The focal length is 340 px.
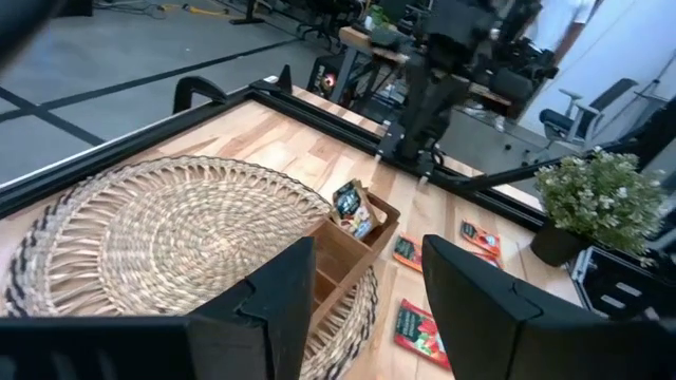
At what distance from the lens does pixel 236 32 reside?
399.4cm

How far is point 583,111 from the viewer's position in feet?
11.589

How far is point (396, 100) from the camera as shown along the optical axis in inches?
129.88

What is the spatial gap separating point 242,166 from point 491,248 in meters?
0.449

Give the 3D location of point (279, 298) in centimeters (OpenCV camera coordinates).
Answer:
(-1.2, 2.1, 6.7)

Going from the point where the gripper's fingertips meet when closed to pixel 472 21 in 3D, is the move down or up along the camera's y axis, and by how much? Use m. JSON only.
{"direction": "up", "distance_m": 0.189}

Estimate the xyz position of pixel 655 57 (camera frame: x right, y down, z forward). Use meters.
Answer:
(3.359, -1.445, 3.611)

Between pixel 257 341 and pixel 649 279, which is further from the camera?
pixel 649 279

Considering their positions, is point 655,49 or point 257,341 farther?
point 655,49

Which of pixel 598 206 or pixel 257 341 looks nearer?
pixel 257 341

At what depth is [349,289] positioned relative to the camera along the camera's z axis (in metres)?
0.390

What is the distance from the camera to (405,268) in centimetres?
48.5

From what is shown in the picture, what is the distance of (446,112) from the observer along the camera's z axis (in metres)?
0.637

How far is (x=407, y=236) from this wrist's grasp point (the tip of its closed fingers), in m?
0.449

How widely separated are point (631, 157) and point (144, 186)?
28.22 inches

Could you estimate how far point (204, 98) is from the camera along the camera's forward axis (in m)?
0.664

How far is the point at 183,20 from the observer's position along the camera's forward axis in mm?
3682

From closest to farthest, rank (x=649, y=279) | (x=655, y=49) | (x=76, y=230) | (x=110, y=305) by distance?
(x=110, y=305) < (x=76, y=230) < (x=649, y=279) < (x=655, y=49)

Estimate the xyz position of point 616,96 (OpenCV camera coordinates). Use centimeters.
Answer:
(291.3, -101.9, 356.5)

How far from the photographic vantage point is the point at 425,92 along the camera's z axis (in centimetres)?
40.7

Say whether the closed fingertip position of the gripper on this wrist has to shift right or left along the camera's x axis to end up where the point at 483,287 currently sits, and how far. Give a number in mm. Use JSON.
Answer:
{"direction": "right", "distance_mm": 19}

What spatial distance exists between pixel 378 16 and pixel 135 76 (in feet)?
5.659

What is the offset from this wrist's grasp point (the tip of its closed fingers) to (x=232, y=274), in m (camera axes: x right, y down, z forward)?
(-0.127, 0.070, 0.263)

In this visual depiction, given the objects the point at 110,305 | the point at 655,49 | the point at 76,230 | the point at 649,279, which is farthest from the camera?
the point at 655,49

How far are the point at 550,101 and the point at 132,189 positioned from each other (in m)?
4.675

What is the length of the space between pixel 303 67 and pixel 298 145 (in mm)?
3445

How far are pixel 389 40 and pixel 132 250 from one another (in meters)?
0.359
